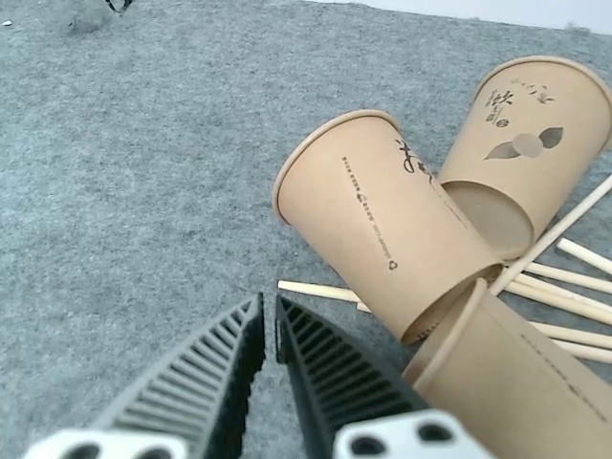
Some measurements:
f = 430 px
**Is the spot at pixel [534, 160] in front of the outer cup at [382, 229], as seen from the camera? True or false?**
false

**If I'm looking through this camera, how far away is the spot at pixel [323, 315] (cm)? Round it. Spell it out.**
twenty-one centimetres

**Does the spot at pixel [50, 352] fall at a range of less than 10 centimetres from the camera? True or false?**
false

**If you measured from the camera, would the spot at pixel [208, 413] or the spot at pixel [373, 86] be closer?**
the spot at pixel [208, 413]

